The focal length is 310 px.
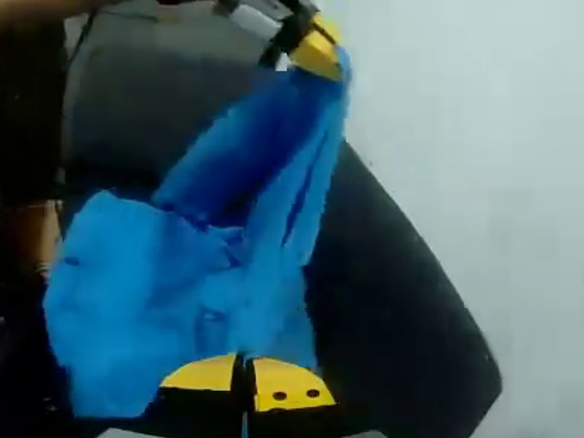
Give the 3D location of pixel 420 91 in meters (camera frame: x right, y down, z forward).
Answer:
(0.318, -0.301, 0.665)

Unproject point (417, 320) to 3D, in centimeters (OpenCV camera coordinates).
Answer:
(21.7, 17.0, 48.2)

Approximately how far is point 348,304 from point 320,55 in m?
0.34

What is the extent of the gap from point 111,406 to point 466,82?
0.80 m

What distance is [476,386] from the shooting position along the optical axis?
0.43 m

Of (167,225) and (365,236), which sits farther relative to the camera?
(365,236)

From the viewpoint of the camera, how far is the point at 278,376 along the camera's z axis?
9.1 centimetres

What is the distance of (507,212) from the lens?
0.52 metres

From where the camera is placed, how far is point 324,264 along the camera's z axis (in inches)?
18.53

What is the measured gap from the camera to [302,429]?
0.209 ft

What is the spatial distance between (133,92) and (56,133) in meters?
0.71

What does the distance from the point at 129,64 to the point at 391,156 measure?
0.71 m

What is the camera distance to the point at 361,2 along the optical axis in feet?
2.48

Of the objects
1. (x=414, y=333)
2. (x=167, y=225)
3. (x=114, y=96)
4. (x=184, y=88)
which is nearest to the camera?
(x=167, y=225)

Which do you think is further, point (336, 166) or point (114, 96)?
point (336, 166)

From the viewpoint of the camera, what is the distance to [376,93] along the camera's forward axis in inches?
30.47

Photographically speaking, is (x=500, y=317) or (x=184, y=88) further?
(x=184, y=88)

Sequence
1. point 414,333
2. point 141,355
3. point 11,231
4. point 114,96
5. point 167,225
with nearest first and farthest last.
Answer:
point 141,355
point 167,225
point 414,333
point 114,96
point 11,231

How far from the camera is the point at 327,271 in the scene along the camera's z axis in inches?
18.22

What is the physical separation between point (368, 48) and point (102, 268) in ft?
2.74

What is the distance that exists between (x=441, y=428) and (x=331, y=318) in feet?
0.83

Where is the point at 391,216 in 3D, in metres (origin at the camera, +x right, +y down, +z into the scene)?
(0.222, -0.004, 0.674)

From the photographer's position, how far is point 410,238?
0.65 meters
